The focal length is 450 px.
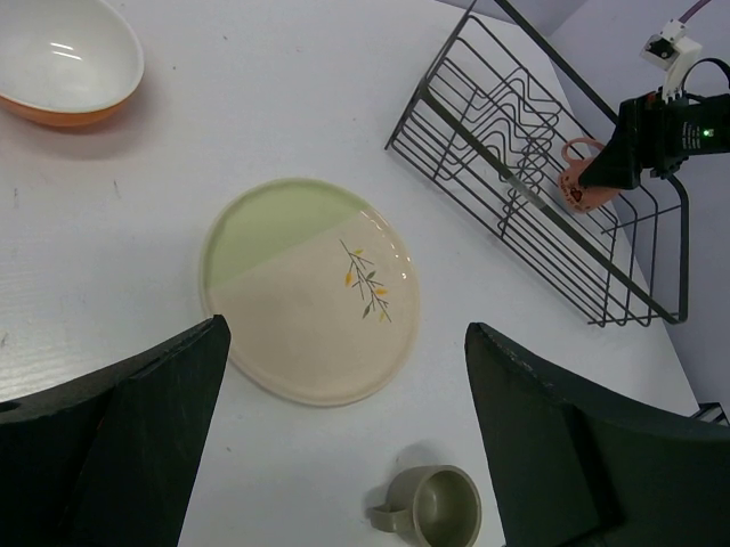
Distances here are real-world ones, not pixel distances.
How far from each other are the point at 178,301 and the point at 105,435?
0.280 m

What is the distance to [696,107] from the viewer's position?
1.535 ft

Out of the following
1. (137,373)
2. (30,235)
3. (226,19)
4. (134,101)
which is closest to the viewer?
(137,373)

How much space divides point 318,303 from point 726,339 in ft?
2.155

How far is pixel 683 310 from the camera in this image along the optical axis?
509 millimetres

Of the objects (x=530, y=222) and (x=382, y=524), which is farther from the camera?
(x=530, y=222)

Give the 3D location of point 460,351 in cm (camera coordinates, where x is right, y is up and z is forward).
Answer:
(10.2, -7.9, 46.9)

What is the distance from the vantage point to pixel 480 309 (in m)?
0.504

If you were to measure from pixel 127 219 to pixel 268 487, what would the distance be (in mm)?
232

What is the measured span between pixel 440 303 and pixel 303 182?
0.622ft

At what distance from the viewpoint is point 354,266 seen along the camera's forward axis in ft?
1.409

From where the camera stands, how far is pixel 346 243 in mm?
433

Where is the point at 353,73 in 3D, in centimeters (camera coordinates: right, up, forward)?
(-1.2, 24.1, 52.7)

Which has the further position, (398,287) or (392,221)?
(392,221)

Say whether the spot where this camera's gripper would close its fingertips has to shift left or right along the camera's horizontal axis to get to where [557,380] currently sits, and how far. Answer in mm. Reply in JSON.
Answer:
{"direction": "right", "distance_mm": 47}

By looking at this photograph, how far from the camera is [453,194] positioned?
54.5 cm

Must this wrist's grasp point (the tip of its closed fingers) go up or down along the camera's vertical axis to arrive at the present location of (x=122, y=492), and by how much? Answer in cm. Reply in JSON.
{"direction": "down", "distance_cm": 2.5}

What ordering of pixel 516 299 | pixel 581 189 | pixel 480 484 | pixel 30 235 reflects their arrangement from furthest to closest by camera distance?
pixel 581 189, pixel 516 299, pixel 480 484, pixel 30 235

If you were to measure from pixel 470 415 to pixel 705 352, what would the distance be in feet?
1.641

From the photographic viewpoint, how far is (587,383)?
9.4 cm

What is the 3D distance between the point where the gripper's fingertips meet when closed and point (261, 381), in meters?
0.221

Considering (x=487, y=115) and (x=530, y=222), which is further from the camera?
(x=487, y=115)

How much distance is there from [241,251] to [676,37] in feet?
1.649

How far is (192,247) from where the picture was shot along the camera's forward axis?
36.3 cm

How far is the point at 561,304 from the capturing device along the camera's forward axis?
0.580 meters

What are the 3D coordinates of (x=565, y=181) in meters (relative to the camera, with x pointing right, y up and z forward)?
(0.279, 0.131, 0.613)

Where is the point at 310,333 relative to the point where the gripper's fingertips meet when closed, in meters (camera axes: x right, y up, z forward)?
(-0.039, -0.031, 0.236)
